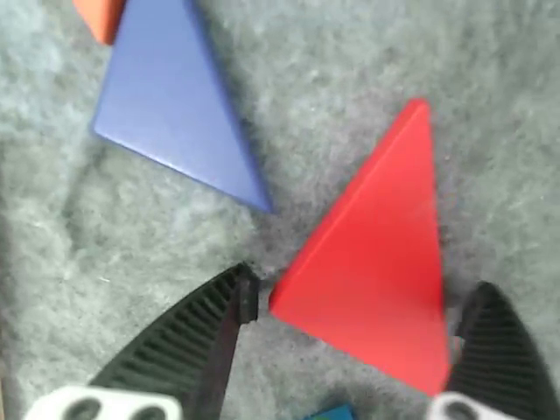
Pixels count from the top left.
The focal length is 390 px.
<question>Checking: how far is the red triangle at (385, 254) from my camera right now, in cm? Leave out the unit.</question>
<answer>10.5</answer>
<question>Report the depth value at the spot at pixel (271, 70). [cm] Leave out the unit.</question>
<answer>9.7</answer>
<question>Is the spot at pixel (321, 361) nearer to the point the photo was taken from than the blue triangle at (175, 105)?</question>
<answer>No</answer>
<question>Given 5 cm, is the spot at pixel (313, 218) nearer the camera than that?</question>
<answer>No</answer>
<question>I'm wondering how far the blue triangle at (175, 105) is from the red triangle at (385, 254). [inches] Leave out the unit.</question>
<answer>2.5</answer>
